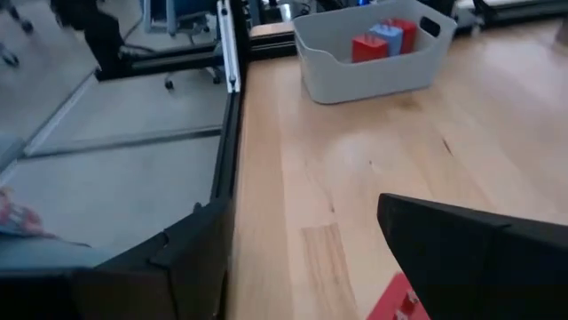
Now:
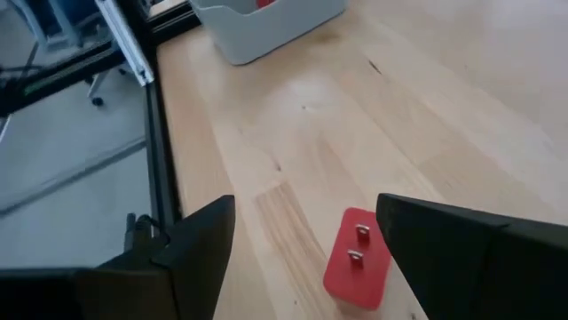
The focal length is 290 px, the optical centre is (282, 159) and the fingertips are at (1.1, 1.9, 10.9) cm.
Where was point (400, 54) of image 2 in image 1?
[474, 142]
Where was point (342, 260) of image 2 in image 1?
[383, 317]
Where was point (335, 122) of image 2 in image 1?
[395, 184]
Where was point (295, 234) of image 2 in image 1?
[333, 275]
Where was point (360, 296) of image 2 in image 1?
out of view
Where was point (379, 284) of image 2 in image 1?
out of view
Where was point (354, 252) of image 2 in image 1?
[400, 313]
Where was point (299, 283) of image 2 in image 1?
out of view
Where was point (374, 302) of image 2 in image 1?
out of view
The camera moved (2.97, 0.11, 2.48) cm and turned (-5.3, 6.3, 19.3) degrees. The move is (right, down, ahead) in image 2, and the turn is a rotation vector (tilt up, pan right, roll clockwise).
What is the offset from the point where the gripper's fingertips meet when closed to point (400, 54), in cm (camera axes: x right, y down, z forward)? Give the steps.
Match in image 1: (474, 142)
Lens distortion: small, but the point shifts too little to triangulate reliably
Estimated depth ~ 30.6 cm
Right of the camera ~ 12.6 cm
Down from the camera ~ -11.1 cm
Offset = (right, down, depth) - fingertips = (12.6, -11.1, 30.6) - (1.1, 1.9, 10.9) = (11.5, -13.0, 19.7) cm
Between the fingers? no
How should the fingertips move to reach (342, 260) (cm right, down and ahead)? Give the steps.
Match in image 1: (383, 317)
Lens distortion: small
Corrected for the turn = (383, 317) rotated by (5.3, -6.3, -19.3) degrees = (384, 246)
Parallax in x = 384 - 342 = 42 px
Pixels from centre = 384 - 282 = 102 px
Depth = (focal length * move right - pixels from centre * move ahead) / parallax = (290 * 2.97 - 102 * 2.48) / 42 = (861.3 - 252.96) / 42 = 608.34 / 42 = 14.5 cm
Right of the camera = (x - centre x) * depth / focal length = (342 - 282) * 14.5 / 290 = 3.0 cm
Down from the camera = (y - centre y) * depth / focal length = (260 - 159) * 14.5 / 290 = 5.0 cm
Offset = (right, down, depth) - fingertips = (3.0, 5.0, 14.5) - (1.1, 1.9, 10.9) = (1.9, 3.1, 3.6) cm
Between the fingers? no
